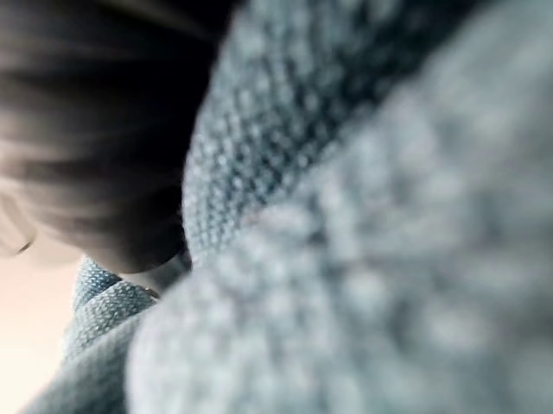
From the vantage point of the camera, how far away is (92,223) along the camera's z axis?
0.055 meters

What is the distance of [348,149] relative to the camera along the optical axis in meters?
0.037

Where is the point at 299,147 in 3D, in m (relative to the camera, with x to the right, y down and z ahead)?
(0.004, -0.011, 0.041)

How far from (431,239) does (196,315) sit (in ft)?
0.107

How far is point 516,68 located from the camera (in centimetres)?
2.6

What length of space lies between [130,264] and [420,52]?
0.241ft

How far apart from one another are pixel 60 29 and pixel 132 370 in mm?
47

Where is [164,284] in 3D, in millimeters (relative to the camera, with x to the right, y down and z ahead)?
(-32, 20, 79)

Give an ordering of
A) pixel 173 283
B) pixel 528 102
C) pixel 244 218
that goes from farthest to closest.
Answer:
pixel 173 283, pixel 244 218, pixel 528 102

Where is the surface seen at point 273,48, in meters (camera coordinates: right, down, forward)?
(0.000, -0.024, 0.037)

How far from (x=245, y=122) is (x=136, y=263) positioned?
0.050 metres

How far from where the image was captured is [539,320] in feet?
0.082

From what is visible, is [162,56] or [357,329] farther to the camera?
[357,329]

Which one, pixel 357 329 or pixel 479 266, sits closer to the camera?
pixel 479 266

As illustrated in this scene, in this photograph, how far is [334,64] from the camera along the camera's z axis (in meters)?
0.047

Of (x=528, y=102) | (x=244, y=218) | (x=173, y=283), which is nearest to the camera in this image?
(x=528, y=102)

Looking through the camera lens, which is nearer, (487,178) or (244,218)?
(487,178)

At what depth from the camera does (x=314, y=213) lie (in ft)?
0.129

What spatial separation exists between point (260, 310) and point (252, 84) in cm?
3.4

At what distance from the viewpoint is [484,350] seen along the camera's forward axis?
0.088ft

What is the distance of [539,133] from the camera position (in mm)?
25

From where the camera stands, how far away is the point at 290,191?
0.045m

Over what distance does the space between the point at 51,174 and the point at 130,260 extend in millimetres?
29
